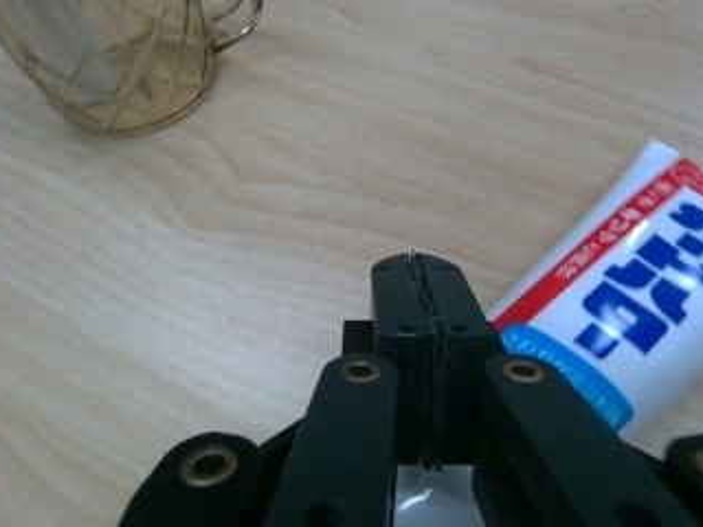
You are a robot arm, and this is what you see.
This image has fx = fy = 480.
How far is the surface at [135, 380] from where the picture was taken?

approximately 14.3 cm

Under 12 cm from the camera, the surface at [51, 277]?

no

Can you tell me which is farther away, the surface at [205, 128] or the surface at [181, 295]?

the surface at [205, 128]

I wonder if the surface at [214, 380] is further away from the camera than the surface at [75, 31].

no

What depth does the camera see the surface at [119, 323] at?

approximately 15.4 cm

